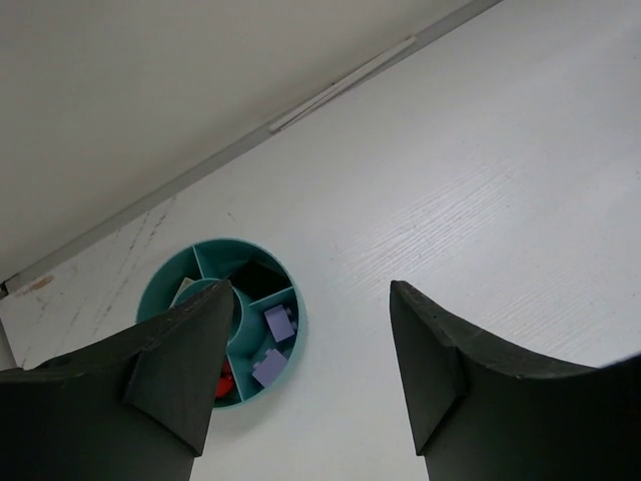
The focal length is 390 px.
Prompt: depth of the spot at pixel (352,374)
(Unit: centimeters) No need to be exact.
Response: 41 cm

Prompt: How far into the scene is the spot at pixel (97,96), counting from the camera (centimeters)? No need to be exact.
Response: 36 cm

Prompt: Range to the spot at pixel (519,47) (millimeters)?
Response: 510 mm

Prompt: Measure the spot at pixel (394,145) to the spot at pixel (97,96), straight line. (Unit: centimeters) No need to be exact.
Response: 32 cm

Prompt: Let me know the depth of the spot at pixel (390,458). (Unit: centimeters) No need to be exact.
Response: 38 cm

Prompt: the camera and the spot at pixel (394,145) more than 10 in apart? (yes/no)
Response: yes

